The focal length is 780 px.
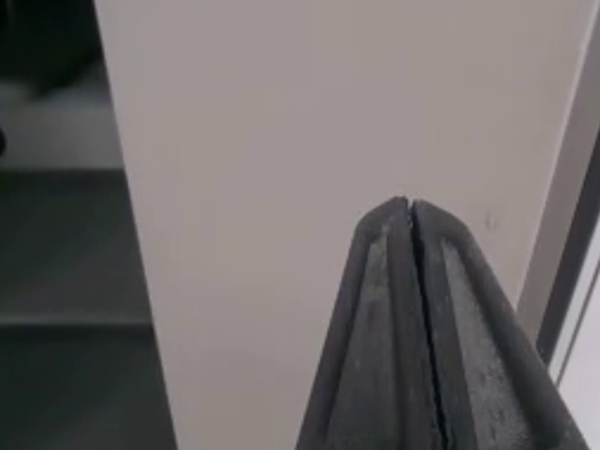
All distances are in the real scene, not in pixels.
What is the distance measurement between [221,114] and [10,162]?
14.71 inches

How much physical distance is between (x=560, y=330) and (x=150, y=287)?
0.23 metres

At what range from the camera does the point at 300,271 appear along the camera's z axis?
1.102ft

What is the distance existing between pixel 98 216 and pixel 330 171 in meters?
0.33

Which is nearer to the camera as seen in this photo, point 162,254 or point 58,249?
point 162,254

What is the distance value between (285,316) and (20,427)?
354 mm

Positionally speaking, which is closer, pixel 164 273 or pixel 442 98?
pixel 442 98

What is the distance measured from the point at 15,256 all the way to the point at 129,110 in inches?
10.32

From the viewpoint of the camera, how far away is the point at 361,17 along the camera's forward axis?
0.789 ft

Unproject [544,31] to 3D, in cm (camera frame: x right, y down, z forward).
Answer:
(6.7, -5.3, 21.0)

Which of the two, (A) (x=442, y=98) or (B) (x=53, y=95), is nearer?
(A) (x=442, y=98)

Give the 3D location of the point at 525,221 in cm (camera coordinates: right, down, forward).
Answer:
(7.5, -0.1, 25.2)

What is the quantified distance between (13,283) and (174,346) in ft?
0.53

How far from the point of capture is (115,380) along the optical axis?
64.8 centimetres

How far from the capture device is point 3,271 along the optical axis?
1.774ft

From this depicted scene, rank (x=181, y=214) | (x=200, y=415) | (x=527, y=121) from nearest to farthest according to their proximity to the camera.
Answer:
(x=527, y=121) < (x=181, y=214) < (x=200, y=415)

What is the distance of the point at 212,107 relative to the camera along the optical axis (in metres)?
0.30

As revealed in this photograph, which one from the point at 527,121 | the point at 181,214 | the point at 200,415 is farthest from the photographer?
the point at 200,415

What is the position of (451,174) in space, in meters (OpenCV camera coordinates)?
(0.051, -0.017, 0.257)

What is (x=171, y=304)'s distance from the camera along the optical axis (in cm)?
40.7

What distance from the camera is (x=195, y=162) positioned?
1.079 feet

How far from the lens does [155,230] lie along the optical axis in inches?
14.84

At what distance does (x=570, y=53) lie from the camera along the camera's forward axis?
8.25 inches
